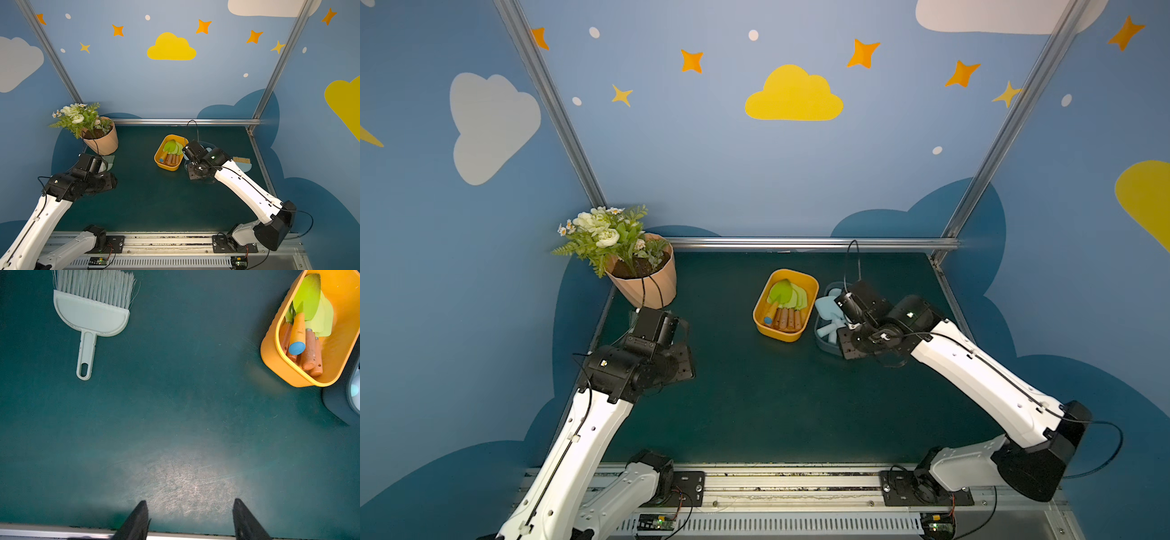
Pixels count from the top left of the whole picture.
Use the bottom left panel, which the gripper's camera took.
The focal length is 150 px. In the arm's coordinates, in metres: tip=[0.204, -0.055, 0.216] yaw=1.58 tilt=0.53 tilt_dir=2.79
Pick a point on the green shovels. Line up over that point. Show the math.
Green shovels: at (309, 295)
Spot straight below the gripper: (169, 442)
Gap right in the image ≈ 0.290 m
Gap up in the image ≈ 0.286 m
Image right, in the arm's axes = (cos(yaw), sin(yaw)) = (cos(1.58), sin(1.58)) = (-0.009, 1.000)
Image up, in the arm's axes = (-sin(yaw), cos(yaw)) = (-1.000, -0.009)
Move = gap right × image right + gap up × image up = 0.290 × (-0.009, 1.000) + 0.286 × (-1.000, -0.009) = (-0.289, 0.287) m
Goal = tip + move = (0.204, -0.055) + (-0.289, 0.287) = (-0.085, 0.232) m
Distance to move = √((-0.289)² + 0.287²) = 0.407 m
Lined up before the move (within 0.02 m)? 0.407 ≥ 0.02, so no
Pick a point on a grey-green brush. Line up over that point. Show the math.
Grey-green brush: at (91, 314)
Spot straight below the gripper: (169, 442)
Gap right in the image ≈ -0.136 m
Gap up in the image ≈ 0.215 m
Image right, in the arm's axes = (cos(yaw), sin(yaw)) = (cos(1.58), sin(1.58)) = (-0.009, 1.000)
Image up, in the arm's axes = (-sin(yaw), cos(yaw)) = (-1.000, -0.009)
Move = gap right × image right + gap up × image up = -0.136 × (-0.009, 1.000) + 0.215 × (-1.000, -0.009) = (-0.214, -0.138) m
Goal = tip + move = (0.204, -0.055) + (-0.214, -0.138) = (-0.010, -0.193) m
Distance to move = √((-0.214)² + (-0.138)²) = 0.255 m
Lined up before the move (within 0.02 m)? 0.255 ≥ 0.02, so no
